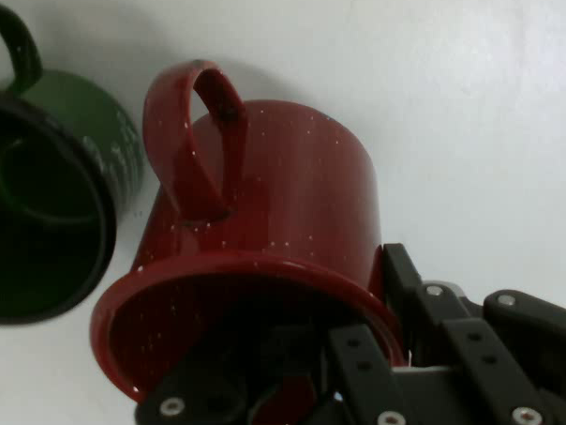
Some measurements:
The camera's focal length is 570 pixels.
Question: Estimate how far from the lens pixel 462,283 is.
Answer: 31 centimetres

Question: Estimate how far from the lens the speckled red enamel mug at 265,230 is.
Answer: 14 centimetres

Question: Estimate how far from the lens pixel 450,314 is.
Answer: 13 centimetres

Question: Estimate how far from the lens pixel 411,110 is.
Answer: 27 centimetres

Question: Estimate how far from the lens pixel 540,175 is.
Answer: 28 centimetres

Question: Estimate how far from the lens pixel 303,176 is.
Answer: 17 centimetres

